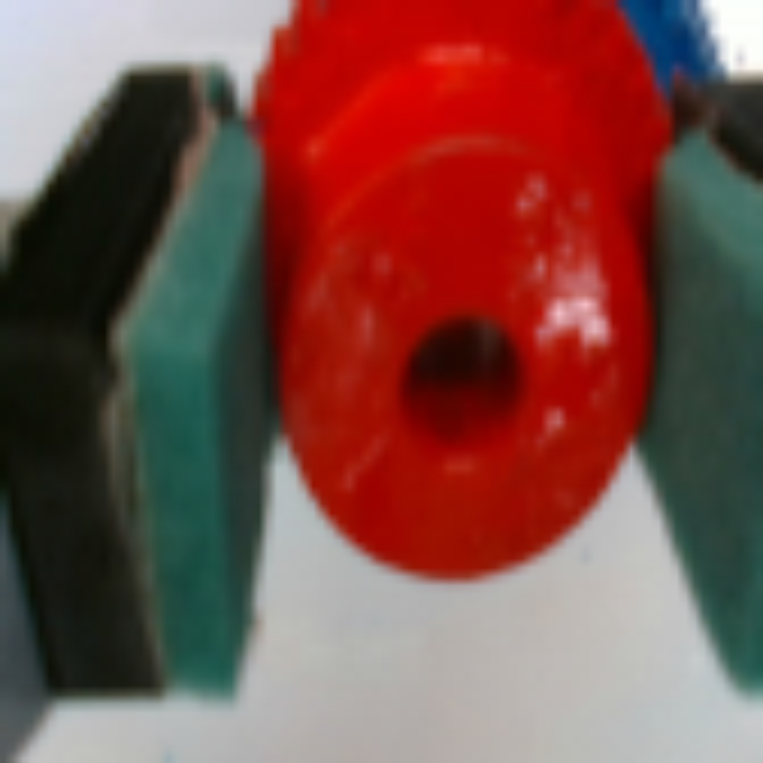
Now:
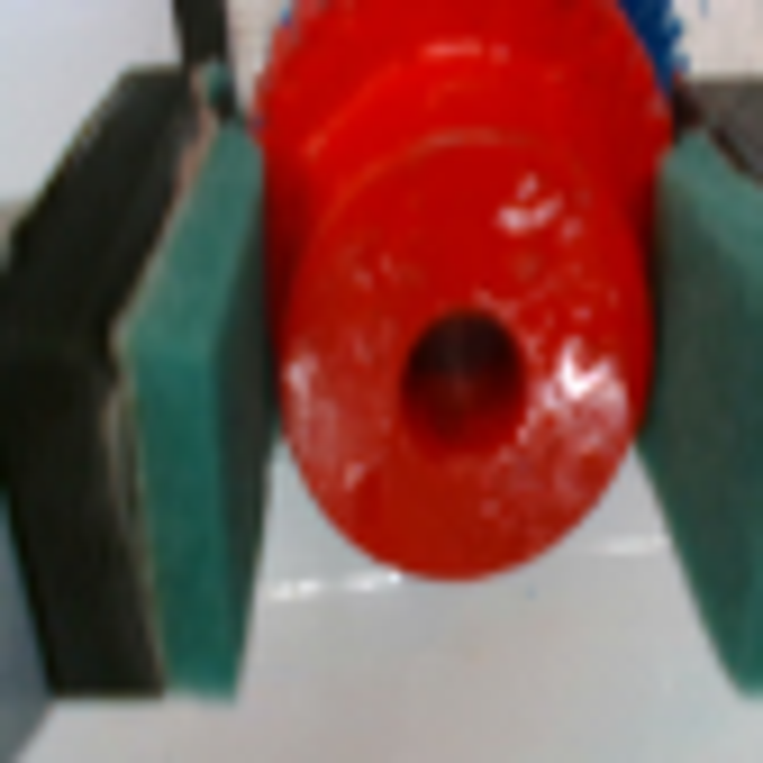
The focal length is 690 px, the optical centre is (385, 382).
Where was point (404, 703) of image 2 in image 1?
[431, 699]
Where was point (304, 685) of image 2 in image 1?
[332, 686]
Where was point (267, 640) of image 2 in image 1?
[296, 642]
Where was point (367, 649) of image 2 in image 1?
[395, 646]
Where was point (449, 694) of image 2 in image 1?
[476, 688]
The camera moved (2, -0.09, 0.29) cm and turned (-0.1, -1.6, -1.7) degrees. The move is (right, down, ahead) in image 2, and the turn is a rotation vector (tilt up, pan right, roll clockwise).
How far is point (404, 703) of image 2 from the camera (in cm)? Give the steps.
In image 1: (431, 699)
Lens distortion: too large to triangulate
Depth by eye ≈ 34.9 cm
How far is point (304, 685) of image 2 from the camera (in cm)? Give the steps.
In image 1: (332, 686)
Lens distortion: too large to triangulate
Depth by eye ≈ 34.3 cm
